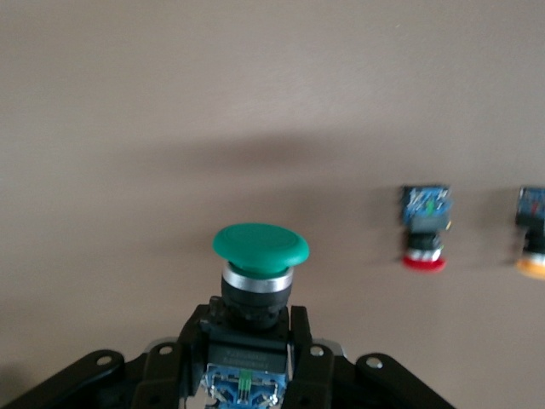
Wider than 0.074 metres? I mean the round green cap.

No.

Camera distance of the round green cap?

0.135 metres.

